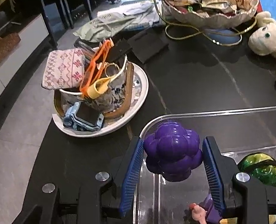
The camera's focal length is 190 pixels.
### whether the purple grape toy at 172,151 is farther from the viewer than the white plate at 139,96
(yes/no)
no

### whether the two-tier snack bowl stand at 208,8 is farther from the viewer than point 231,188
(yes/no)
yes

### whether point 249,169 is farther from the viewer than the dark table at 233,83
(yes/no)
no

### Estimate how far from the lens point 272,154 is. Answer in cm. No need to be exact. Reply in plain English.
The camera sees point 272,154 at a depth of 23 centimeters.

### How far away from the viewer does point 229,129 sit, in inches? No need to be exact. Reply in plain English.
Point 229,129 has a depth from the camera of 9 inches.

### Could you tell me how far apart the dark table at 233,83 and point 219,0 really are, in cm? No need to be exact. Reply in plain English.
In the real scene, the dark table at 233,83 and point 219,0 are separated by 23 centimeters, point to point.

